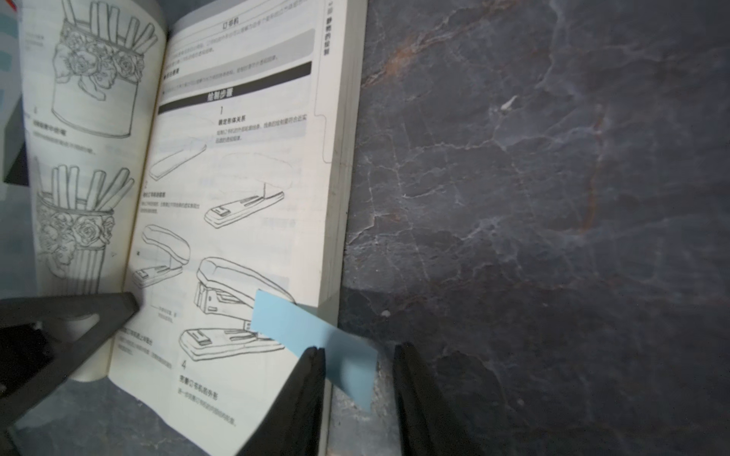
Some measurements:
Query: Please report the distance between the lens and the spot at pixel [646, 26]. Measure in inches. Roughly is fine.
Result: Around 3 in.
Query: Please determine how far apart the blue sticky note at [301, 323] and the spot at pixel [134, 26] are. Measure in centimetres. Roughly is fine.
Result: Around 23 cm.
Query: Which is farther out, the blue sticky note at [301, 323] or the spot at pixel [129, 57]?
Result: The spot at pixel [129, 57].
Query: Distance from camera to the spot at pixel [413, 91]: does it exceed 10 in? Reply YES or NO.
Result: NO.
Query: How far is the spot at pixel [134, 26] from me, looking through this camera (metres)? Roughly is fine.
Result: Around 0.18 m.
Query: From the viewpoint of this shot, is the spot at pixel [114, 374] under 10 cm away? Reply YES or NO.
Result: NO.
